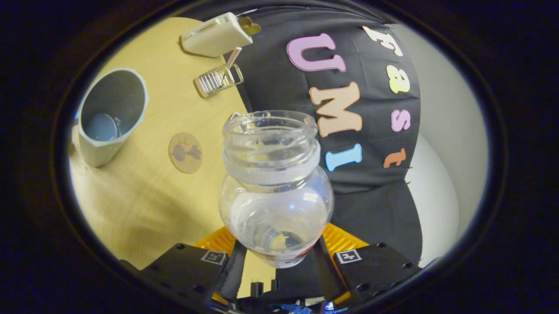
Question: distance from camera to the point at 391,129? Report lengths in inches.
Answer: 31.5 in

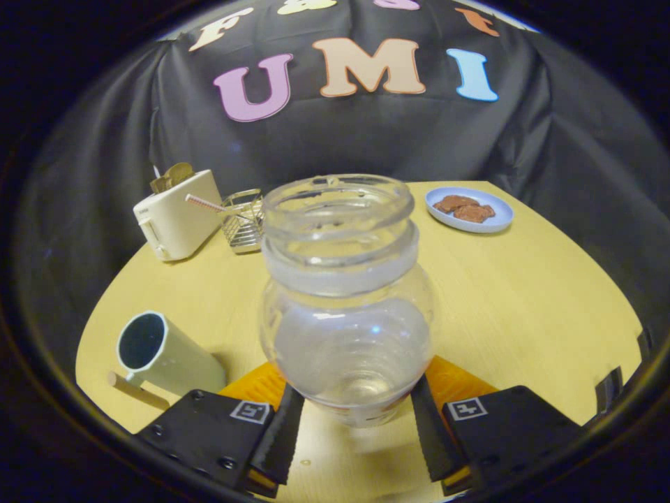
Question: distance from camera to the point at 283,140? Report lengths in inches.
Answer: 28.2 in

